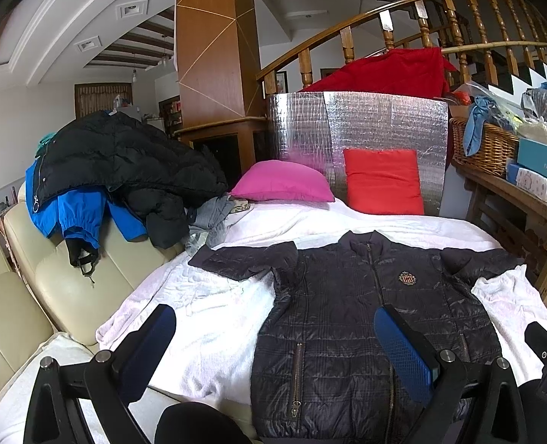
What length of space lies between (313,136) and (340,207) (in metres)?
0.40

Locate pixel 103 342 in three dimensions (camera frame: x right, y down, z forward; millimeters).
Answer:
(-500, 341, 480)

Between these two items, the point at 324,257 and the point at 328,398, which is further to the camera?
the point at 324,257

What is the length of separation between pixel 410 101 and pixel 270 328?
3.682ft

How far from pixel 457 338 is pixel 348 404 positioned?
0.915ft

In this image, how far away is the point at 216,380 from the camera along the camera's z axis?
0.41 m

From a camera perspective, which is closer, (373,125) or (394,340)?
(394,340)

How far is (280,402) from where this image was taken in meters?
0.33

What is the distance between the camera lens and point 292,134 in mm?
1143

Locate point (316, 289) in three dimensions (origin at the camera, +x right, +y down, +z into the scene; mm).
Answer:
(114, 178, 594)

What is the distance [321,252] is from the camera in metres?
0.76

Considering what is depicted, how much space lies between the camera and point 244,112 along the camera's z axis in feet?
3.22

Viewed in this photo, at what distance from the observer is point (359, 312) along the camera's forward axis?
491 millimetres

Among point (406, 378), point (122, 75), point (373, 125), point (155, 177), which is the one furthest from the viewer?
point (122, 75)

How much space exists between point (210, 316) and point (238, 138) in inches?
32.50

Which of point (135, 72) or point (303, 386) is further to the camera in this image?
point (135, 72)

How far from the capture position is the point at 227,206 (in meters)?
0.94

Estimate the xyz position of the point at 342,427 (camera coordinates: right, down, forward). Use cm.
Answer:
(12.5, 36.6, 28.2)

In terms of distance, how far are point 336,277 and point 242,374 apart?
0.37 metres

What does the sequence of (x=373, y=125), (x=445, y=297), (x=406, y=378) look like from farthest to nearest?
(x=373, y=125) > (x=445, y=297) > (x=406, y=378)

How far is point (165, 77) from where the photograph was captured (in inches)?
154.21

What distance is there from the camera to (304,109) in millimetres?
1066

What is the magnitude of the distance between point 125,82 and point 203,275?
472.5 centimetres
